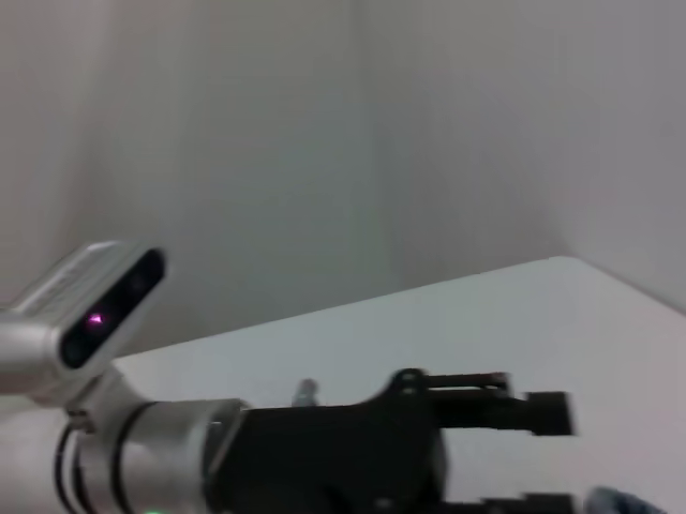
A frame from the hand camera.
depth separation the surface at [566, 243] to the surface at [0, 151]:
265 mm
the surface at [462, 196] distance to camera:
987 mm
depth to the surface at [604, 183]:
660 mm
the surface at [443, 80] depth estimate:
929 mm
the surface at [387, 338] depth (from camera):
650 mm
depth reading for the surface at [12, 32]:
953 mm
